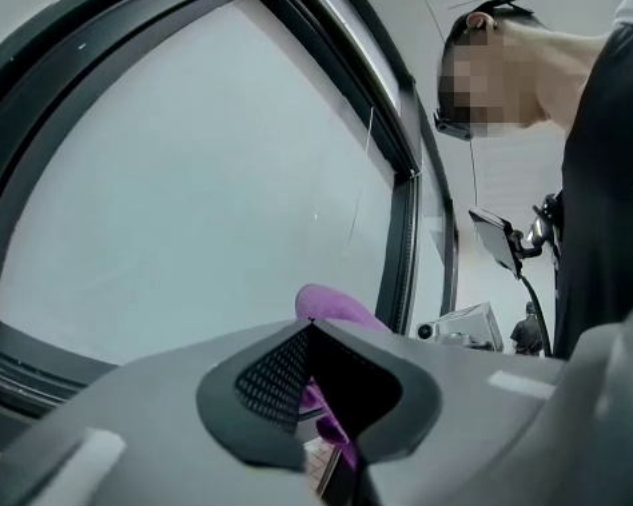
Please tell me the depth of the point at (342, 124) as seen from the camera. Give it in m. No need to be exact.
0.48 meters
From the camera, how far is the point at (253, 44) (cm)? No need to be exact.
26 centimeters
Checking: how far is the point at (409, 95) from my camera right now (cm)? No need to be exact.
89 centimeters
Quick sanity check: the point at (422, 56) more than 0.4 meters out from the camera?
yes
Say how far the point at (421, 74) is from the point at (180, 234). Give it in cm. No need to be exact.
155 centimeters
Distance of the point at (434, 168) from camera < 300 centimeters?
yes
